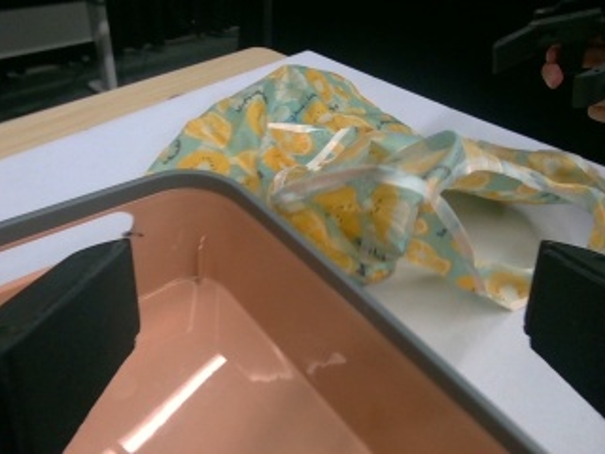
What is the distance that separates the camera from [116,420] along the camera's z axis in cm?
21.6

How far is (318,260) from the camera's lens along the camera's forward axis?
0.710 feet

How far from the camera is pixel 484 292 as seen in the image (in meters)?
0.314

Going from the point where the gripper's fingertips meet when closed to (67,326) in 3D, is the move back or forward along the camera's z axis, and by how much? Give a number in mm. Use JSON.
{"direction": "back", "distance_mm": 52}

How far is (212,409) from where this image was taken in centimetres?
22.9

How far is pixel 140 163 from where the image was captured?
38.6cm

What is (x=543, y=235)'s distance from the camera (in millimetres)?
397

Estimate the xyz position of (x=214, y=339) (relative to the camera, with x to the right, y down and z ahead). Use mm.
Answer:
(-56, 72, 261)

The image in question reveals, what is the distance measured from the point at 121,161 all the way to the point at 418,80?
0.635 metres

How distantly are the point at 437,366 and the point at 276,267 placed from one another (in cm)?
10.2

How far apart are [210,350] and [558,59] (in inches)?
14.36

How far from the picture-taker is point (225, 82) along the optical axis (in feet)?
1.770

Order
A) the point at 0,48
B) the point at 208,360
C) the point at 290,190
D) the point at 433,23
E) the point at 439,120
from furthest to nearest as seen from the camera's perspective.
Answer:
the point at 0,48, the point at 433,23, the point at 439,120, the point at 290,190, the point at 208,360

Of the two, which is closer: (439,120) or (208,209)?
(208,209)

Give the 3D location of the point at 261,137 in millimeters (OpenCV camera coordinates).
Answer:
(-40, -89, 406)

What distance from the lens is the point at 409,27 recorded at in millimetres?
797

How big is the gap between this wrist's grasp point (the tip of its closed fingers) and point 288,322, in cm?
14.7

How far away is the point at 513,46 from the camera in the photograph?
349 millimetres

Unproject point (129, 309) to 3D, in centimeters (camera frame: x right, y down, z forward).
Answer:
(-3.4, 1.6, 8.0)

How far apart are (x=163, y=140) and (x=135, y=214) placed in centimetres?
20.7

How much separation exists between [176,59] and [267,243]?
88.48 inches

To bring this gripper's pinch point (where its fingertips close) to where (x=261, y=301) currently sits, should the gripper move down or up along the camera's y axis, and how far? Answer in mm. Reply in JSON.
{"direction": "down", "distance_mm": 40}

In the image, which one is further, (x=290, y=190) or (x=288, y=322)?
(x=290, y=190)

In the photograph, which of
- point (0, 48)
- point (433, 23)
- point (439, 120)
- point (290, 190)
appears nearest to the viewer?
point (290, 190)

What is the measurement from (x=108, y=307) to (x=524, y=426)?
0.275 m

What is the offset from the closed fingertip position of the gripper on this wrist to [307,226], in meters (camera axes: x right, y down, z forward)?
(-0.004, -0.008, 0.187)

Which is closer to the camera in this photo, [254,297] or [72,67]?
[254,297]
